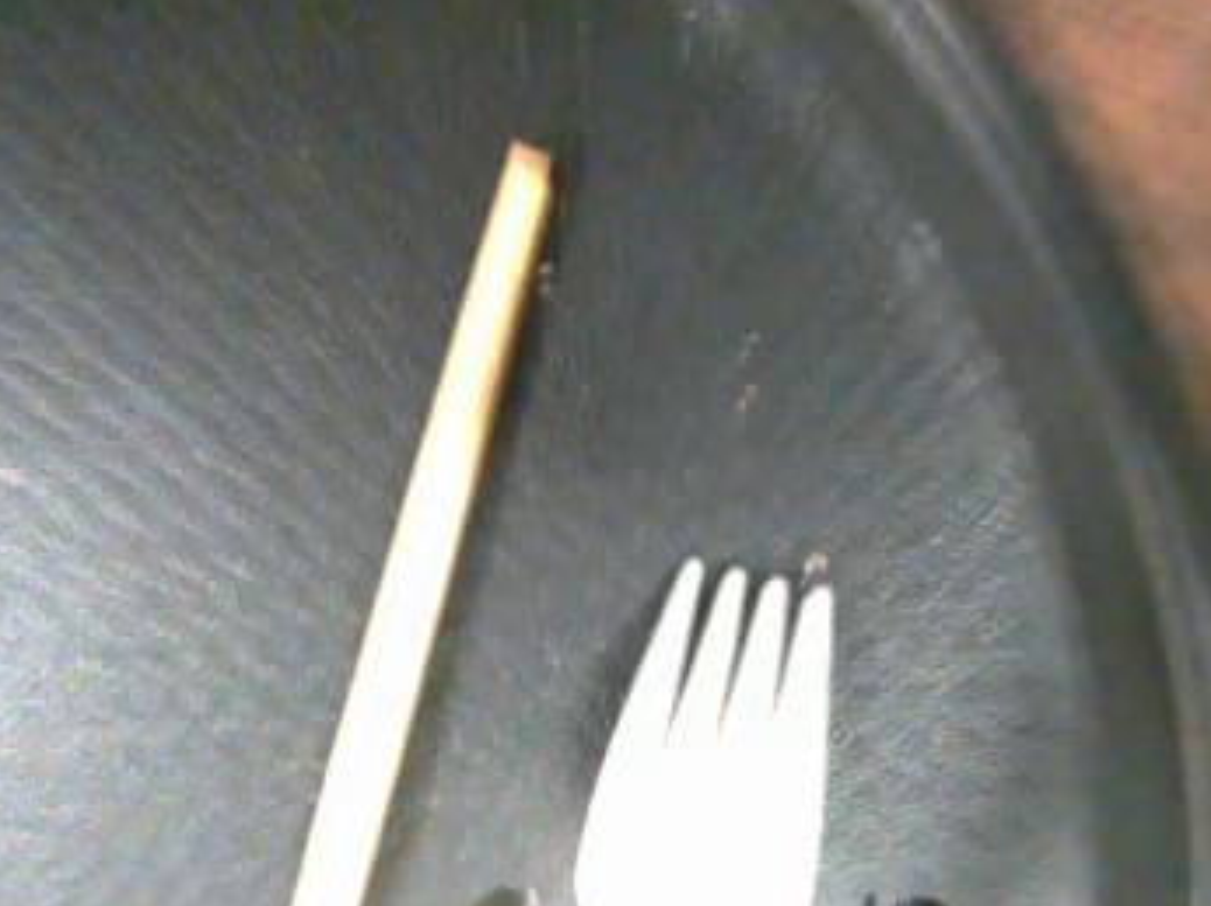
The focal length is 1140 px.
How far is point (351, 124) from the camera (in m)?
0.131
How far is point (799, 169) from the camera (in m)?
0.131
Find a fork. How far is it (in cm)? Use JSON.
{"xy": [698, 851], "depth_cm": 14.6}
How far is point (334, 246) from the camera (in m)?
0.135
